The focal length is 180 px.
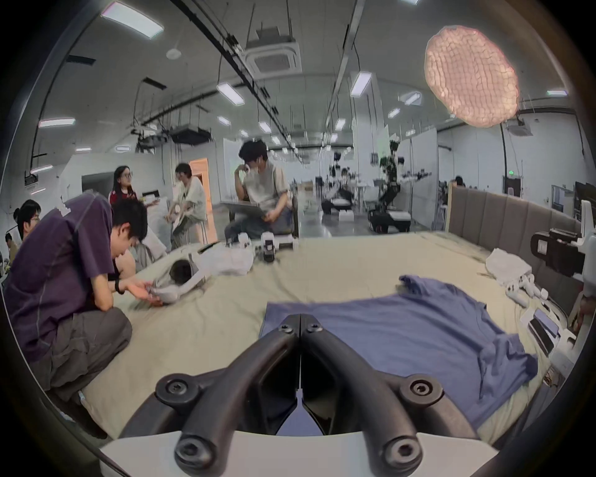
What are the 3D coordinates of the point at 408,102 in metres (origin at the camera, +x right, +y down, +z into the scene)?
(4.381, -5.427, 4.669)

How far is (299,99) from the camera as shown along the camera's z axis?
5.534 meters

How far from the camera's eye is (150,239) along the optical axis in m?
1.272

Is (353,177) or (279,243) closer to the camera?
(279,243)

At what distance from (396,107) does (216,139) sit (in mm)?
7437

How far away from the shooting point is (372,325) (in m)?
0.387

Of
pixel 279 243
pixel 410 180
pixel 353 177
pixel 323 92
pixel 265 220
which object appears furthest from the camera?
pixel 323 92

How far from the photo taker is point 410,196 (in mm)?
3170

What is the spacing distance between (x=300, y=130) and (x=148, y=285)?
26.301 ft

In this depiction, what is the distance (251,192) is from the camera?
5.193 feet

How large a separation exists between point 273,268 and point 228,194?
22.378ft

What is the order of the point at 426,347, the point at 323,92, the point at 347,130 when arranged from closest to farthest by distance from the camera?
the point at 426,347 < the point at 323,92 < the point at 347,130

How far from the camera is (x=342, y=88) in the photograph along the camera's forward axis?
4.683m

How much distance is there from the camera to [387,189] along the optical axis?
2532 mm

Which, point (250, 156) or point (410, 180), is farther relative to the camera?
point (410, 180)

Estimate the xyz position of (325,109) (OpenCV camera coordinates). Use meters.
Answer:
(1.120, -5.390, 5.968)

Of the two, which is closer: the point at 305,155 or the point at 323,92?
the point at 323,92

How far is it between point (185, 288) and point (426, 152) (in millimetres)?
3537

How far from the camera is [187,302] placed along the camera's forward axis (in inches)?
19.70

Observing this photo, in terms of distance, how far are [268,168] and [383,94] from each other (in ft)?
21.741

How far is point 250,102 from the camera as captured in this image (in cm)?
510.1

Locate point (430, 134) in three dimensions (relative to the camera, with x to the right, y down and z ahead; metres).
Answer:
(2.156, -1.722, 2.007)

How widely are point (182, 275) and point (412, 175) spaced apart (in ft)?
9.828
